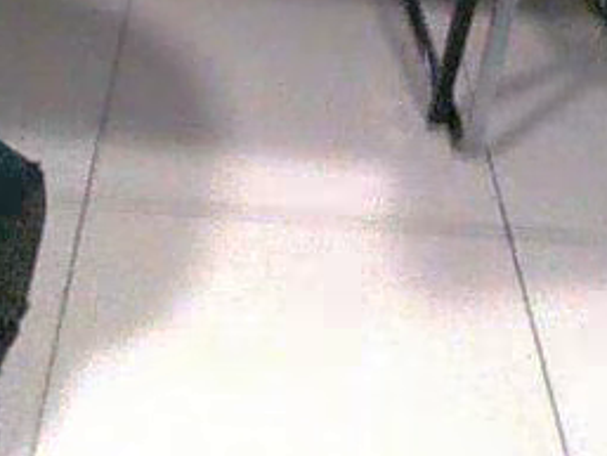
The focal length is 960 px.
real distance the spot at pixel (3, 313) to the spot at pixel (485, 223) (meters) ... 1.22
real distance the spot at pixel (454, 29) to the spot at pixel (530, 381) (meters) ... 0.47
real distance the spot at pixel (501, 249) to the spot at pixel (530, 244) (meters) ... 0.04
the spot at pixel (530, 381) minus the spot at pixel (3, 313) depth (meters) ... 1.02
